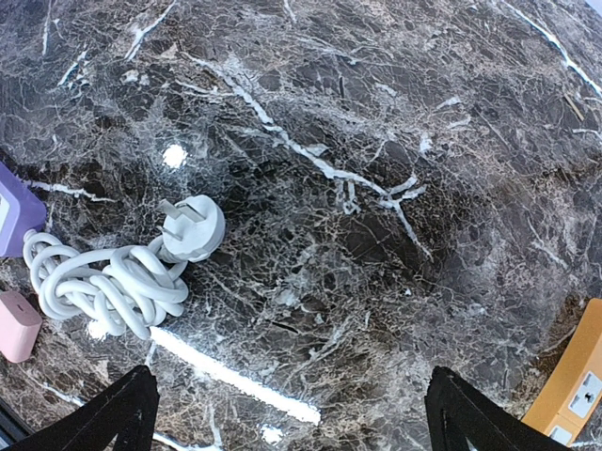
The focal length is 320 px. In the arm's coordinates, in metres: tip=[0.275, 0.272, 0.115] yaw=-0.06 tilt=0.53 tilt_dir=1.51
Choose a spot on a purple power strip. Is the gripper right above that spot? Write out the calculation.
Purple power strip: at (22, 209)
Spot straight below the gripper: (293, 322)
Offset right in the image ≈ -0.197 m
Offset up in the image ≈ 0.072 m
Image right, in the arm's axes = (cos(yaw), sin(yaw)) = (cos(-0.06), sin(-0.06)) = (0.998, -0.060)
Image up, in the arm's axes = (-sin(yaw), cos(yaw)) = (0.060, 0.998)
Move = offset right × image right + offset up × image up = -0.197 × (0.998, -0.060) + 0.072 × (0.060, 0.998) = (-0.192, 0.084) m
Target = tip + move = (0.275, 0.272) + (-0.192, 0.084) = (0.083, 0.356) m
Distance to move = √((-0.192)² + 0.084²) = 0.210 m
Lined up (within 0.02 m)? 0.210 ≥ 0.02, so no
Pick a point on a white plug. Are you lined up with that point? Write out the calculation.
White plug: at (193, 229)
Spot straight below the gripper: (293, 322)
Offset right in the image ≈ -0.050 m
Offset up in the image ≈ 0.055 m
Image right, in the arm's axes = (cos(yaw), sin(yaw)) = (cos(-0.06), sin(-0.06)) = (0.998, -0.060)
Image up, in the arm's axes = (-sin(yaw), cos(yaw)) = (0.060, 0.998)
Move = offset right × image right + offset up × image up = -0.050 × (0.998, -0.060) + 0.055 × (0.060, 0.998) = (-0.047, 0.058) m
Target = tip + move = (0.275, 0.272) + (-0.047, 0.058) = (0.228, 0.330) m
Distance to move = √((-0.047)² + 0.058²) = 0.075 m
Lined up (within 0.02 m)? 0.075 ≥ 0.02, so no
